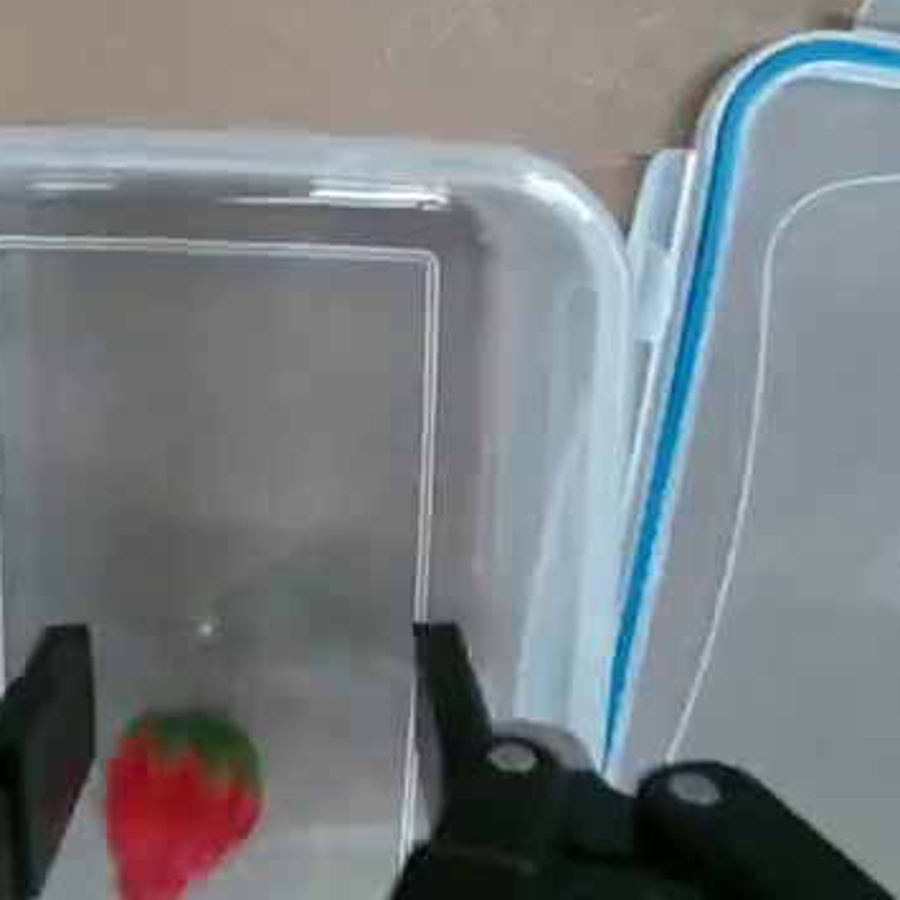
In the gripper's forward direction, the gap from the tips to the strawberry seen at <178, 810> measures 0.9 inches.
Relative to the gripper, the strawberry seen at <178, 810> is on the left.
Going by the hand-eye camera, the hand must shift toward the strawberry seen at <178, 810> down.
